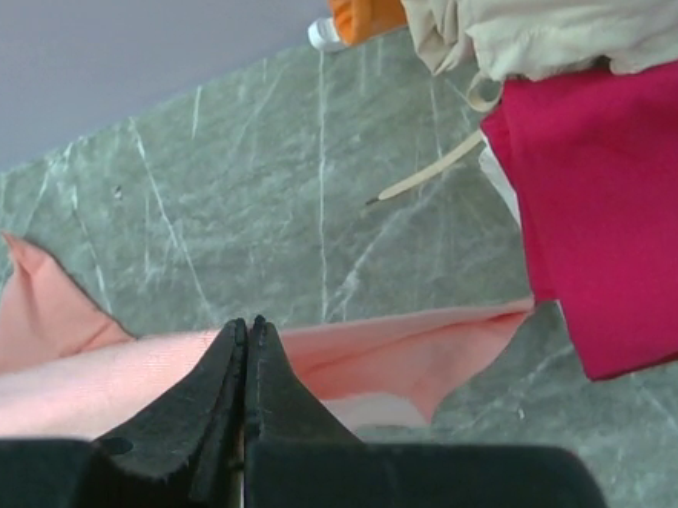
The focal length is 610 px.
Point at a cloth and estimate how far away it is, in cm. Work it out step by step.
Position in the image: (625, 168)
Endpoints: (614, 76), (671, 359)
Apparent size = √((671 - 614)² + (359 - 76)²) = 289 px
Actual size ≈ 20.3 cm
Depth = focal length · actual size / apparent size = 610 · 20.3 / 289 = 42.8 cm
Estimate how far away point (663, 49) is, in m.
0.40
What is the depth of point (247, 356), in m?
0.12
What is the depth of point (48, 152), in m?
0.74
